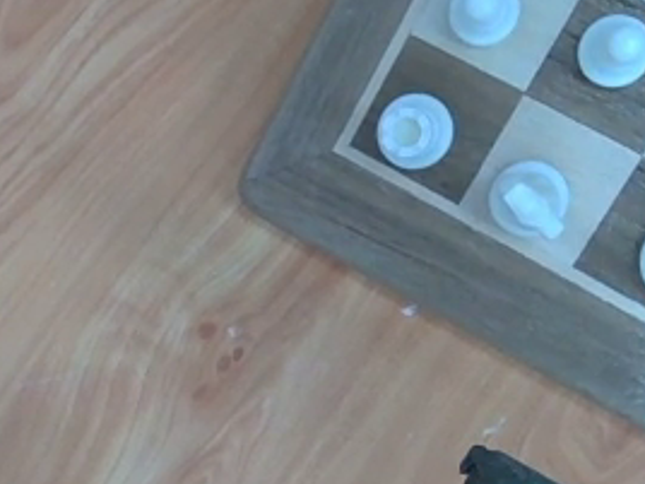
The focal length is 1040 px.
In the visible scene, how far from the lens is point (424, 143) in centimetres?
24.2

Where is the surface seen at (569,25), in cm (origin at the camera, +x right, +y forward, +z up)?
(5.6, 25.7, 4.9)

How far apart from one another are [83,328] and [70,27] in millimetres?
89

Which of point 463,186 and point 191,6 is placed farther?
point 191,6

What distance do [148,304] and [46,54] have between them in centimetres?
7.9

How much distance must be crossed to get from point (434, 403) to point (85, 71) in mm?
138

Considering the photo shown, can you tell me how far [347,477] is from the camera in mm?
301

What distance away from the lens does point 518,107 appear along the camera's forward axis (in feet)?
0.853

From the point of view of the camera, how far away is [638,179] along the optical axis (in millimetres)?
257

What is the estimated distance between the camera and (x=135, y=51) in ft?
0.981

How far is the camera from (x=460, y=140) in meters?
0.263

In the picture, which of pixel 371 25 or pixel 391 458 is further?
pixel 391 458

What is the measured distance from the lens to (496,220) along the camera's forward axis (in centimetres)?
25.7

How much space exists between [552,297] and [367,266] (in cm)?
4.5

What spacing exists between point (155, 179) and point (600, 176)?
0.121 meters

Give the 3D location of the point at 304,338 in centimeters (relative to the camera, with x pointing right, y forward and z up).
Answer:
(-0.6, 30.0, -2.8)

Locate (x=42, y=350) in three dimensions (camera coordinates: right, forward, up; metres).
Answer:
(-0.087, 0.313, -0.033)

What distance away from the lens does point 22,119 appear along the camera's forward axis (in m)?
0.306

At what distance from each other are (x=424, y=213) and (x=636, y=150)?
50 millimetres

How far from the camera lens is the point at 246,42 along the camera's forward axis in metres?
0.294
